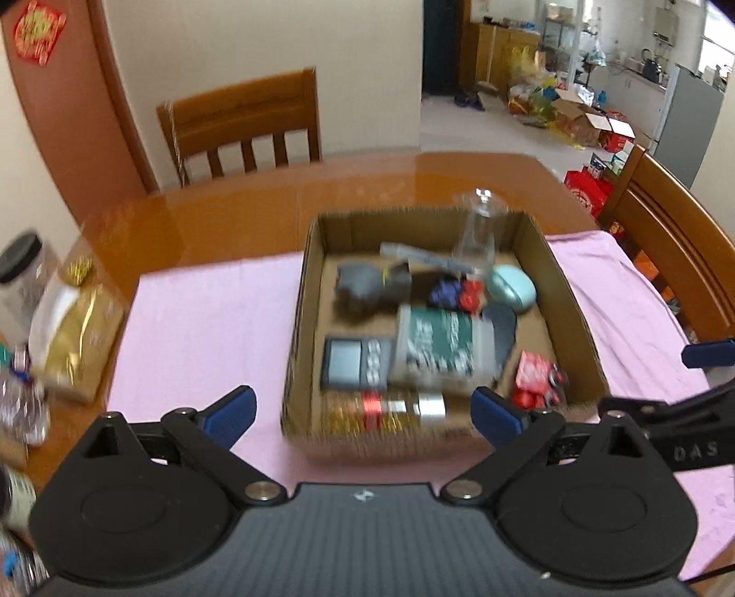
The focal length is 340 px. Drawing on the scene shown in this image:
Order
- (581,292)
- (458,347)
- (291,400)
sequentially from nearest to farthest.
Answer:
1. (291,400)
2. (458,347)
3. (581,292)

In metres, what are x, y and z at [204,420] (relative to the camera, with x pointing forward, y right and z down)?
(0.099, -0.052, 0.036)

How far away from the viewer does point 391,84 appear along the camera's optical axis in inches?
67.85

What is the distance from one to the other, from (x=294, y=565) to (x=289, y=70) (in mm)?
2102

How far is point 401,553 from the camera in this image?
0.04 meters

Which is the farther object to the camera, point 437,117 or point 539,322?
point 437,117

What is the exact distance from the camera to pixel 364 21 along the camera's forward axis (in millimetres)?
1379

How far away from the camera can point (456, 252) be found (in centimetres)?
37.3

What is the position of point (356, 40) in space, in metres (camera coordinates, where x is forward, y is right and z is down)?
(1.469, -0.042, -1.491)

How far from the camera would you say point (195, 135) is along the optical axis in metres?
0.66

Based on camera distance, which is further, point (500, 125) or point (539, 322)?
point (500, 125)

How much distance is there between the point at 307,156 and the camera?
205.8 centimetres

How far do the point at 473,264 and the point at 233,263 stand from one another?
11.69 inches

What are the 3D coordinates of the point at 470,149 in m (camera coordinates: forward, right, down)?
(2.207, 0.768, -1.152)

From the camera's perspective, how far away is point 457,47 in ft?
9.54

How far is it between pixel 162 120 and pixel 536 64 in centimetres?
385.3

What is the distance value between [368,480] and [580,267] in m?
0.38

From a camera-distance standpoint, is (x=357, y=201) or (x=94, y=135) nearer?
(x=357, y=201)

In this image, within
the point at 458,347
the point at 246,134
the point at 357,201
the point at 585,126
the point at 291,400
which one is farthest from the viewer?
the point at 585,126

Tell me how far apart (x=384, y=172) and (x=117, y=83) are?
76.46 inches

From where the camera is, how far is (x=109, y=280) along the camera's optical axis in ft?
1.38

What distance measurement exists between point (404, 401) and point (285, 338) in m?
0.15

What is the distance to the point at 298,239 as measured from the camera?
44.7cm
